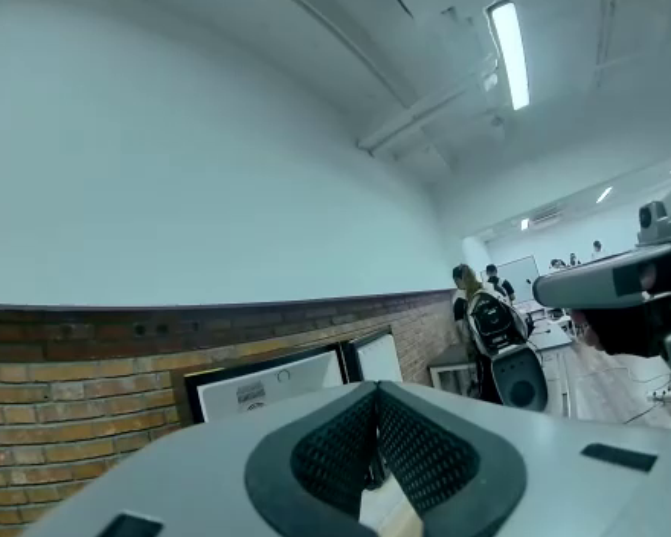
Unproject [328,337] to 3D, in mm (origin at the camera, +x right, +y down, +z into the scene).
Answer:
(-42, 369, 1206)

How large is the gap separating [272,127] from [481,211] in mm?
2824

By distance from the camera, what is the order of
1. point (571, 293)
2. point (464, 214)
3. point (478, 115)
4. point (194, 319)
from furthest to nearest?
1. point (464, 214)
2. point (478, 115)
3. point (194, 319)
4. point (571, 293)

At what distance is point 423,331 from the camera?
2.009 metres

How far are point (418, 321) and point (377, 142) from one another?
1.693 m

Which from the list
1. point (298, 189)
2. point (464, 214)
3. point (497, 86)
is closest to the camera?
point (298, 189)

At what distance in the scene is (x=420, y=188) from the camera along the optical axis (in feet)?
9.442

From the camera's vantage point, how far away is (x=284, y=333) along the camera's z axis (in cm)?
103.1

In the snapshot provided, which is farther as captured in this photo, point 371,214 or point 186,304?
point 371,214

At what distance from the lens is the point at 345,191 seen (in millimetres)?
1518

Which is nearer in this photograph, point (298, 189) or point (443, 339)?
point (298, 189)

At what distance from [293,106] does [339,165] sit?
1.670 ft

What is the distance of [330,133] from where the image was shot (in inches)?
63.09

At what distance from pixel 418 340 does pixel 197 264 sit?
1.798 m

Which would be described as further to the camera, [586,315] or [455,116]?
[455,116]

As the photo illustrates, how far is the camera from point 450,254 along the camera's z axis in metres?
3.017

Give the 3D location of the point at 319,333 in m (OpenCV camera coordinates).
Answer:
(-0.087, 0.335, 1.176)

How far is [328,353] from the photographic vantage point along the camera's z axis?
639mm

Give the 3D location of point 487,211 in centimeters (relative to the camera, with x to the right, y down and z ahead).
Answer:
(204.6, -80.8, 268.1)

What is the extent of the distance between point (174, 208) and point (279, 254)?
0.440 metres

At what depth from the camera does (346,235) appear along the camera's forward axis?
4.529 ft

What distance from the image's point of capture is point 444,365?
1805 mm

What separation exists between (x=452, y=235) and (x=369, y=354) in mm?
2849
